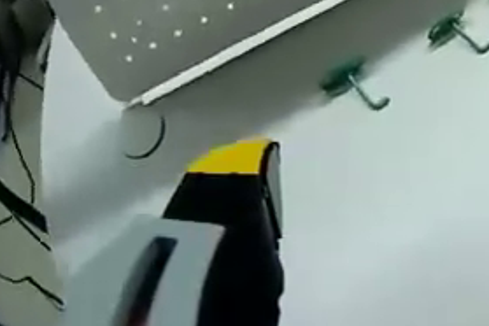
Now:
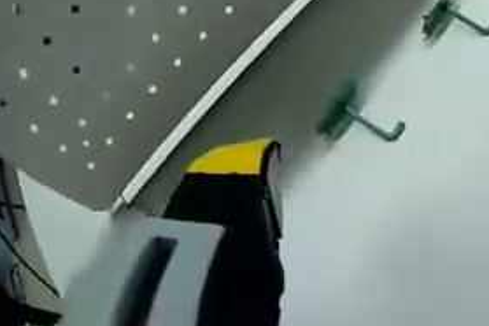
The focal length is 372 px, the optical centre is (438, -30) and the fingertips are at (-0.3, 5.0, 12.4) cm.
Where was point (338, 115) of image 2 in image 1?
[341, 80]
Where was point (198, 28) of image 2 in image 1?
out of view
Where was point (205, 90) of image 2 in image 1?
[244, 37]
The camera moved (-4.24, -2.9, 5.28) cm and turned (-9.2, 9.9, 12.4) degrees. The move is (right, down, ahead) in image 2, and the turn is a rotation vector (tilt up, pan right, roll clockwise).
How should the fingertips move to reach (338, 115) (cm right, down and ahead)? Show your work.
Match in image 1: (341, 80)
Lens distortion: large, but it has little effect on this depth
Corrected for the turn = (341, 80) rotated by (9.2, -9.9, -12.4) degrees = (295, 47)
Parallax in y = 47 - 115 = -68 px
Pixels from centre = 47 - (-30) = 77 px
Depth = (focal length · move down - pixels from centre · move ahead) / parallax = (372 · (-2.9) - 77 · 5.28) / (-68) = (-1078.8 - 406.56) / (-68) = -1485.36 / (-68) = 21.8 cm
Right of the camera ≈ -6.4 cm
Down from the camera ≈ 9.3 cm
Offset = (right, down, depth) - fingertips = (-6.4, 9.3, 21.8) - (-0.3, 5.0, 12.4) = (-6.1, 4.3, 9.4) cm
Would the fingertips close on that exact spot? no
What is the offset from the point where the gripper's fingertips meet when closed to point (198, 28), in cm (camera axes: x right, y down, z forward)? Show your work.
Match in image 1: out of view, so can't triangulate
Estimated depth ≈ 20.0 cm
Right of the camera ≈ -15.4 cm
Down from the camera ≈ 3.8 cm
Offset = (right, down, depth) - fingertips = (-15.4, 3.8, 20.0) - (-0.3, 5.0, 12.4) = (-15.1, -1.2, 7.6) cm
Would the fingertips close on that exact spot? no
